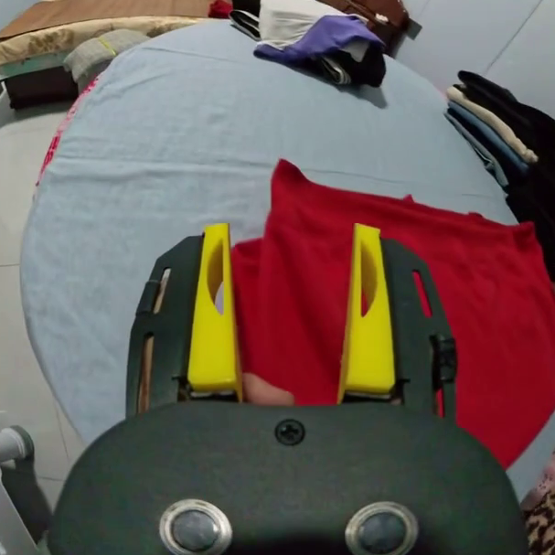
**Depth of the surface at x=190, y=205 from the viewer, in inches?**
10.5 in

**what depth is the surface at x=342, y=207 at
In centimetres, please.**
29.4 cm

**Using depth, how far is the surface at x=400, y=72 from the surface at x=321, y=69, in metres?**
0.510 m

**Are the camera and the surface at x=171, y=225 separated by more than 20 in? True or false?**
false

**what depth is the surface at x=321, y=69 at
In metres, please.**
0.456 m

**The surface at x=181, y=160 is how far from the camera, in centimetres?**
28.3 cm

